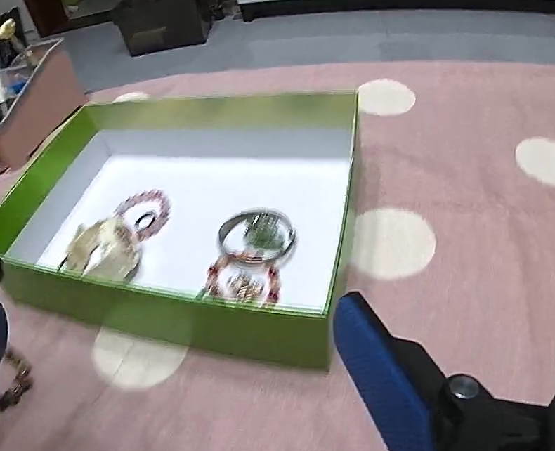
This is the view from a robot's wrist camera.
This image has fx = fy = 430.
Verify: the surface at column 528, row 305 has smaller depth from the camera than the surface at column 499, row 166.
Yes.
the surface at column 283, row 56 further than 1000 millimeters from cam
Yes.
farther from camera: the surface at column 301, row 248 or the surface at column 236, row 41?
surface at column 236, row 41
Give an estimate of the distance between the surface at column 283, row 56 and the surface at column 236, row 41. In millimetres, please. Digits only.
279
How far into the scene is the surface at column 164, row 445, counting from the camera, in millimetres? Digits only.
240
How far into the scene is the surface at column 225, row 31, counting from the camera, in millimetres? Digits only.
1758
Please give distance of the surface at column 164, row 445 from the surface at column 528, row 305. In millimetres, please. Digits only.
259
